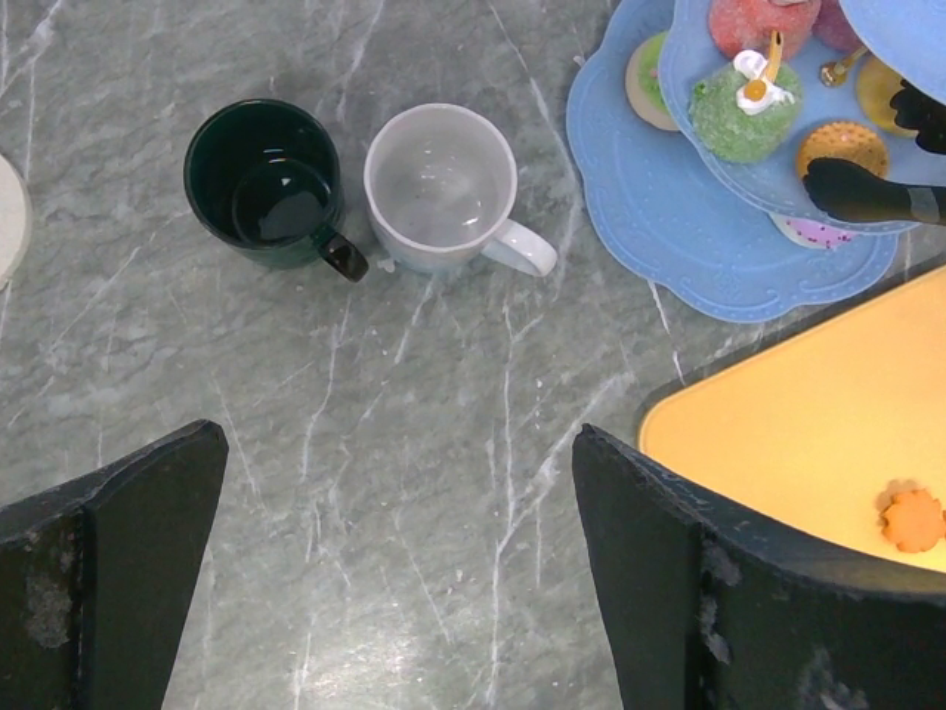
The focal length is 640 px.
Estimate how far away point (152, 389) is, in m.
0.441
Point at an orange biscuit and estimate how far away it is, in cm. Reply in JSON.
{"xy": [843, 148], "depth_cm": 35.0}
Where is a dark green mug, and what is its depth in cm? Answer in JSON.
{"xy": [266, 181], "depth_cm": 43.4}
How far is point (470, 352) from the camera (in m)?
0.452
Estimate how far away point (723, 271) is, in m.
0.457
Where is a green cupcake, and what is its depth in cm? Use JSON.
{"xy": [725, 122], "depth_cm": 33.9}
